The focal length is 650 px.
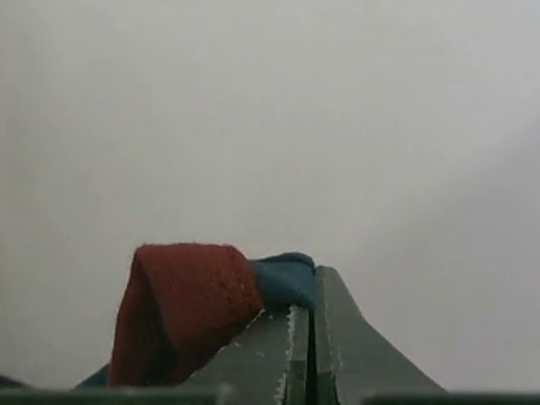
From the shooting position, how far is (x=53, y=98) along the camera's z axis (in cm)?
56.0

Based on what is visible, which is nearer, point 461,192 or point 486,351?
point 461,192

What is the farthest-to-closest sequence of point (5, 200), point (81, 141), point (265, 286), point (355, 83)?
point (5, 200), point (81, 141), point (355, 83), point (265, 286)

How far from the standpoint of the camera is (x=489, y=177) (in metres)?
0.510

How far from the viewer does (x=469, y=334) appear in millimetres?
591

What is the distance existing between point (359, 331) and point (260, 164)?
45.3cm

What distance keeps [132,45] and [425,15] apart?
9.03 inches

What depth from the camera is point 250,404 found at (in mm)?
73

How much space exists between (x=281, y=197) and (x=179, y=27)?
16.4 cm

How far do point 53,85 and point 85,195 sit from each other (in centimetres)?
10.6

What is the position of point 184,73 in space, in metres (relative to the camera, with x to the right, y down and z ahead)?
(-0.068, -0.103, 0.524)

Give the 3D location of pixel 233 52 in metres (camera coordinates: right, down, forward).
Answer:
(-0.028, -0.117, 0.507)

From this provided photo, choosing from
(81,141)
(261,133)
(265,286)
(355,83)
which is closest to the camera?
(265,286)

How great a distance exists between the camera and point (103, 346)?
701 mm

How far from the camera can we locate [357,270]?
582mm

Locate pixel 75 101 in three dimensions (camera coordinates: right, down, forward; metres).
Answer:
(-0.164, -0.085, 0.558)

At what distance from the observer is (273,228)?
580 mm

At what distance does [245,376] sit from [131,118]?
0.492m

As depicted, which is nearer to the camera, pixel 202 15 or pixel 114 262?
pixel 202 15

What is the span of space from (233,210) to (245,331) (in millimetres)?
477

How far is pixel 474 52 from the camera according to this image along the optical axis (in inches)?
18.31

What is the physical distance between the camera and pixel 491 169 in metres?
0.506

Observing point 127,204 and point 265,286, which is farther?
point 127,204
